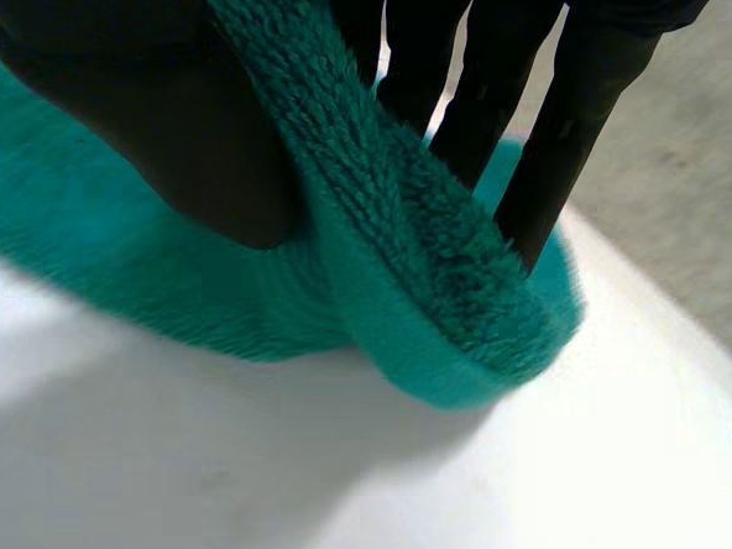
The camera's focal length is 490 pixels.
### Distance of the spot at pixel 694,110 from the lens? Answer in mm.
520

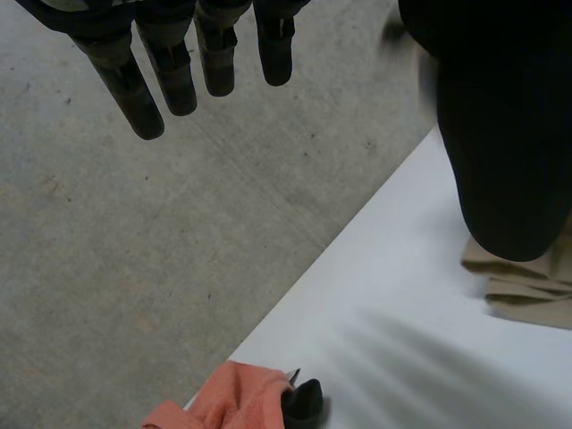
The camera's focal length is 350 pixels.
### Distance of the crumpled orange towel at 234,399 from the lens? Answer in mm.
368

